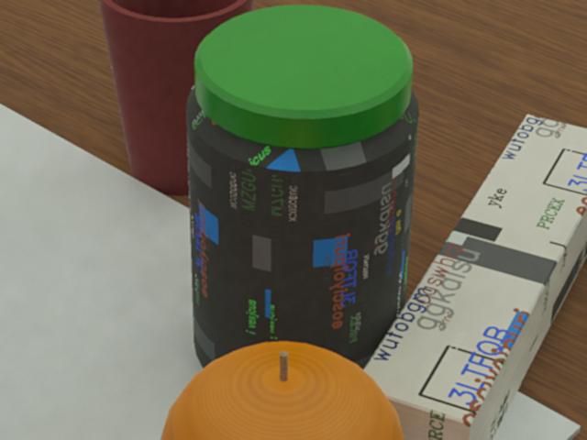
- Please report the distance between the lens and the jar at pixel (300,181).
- Approx. 0.512m
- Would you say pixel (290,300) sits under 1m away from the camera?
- Yes
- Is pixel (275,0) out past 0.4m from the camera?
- Yes
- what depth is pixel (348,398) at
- Approx. 0.483m
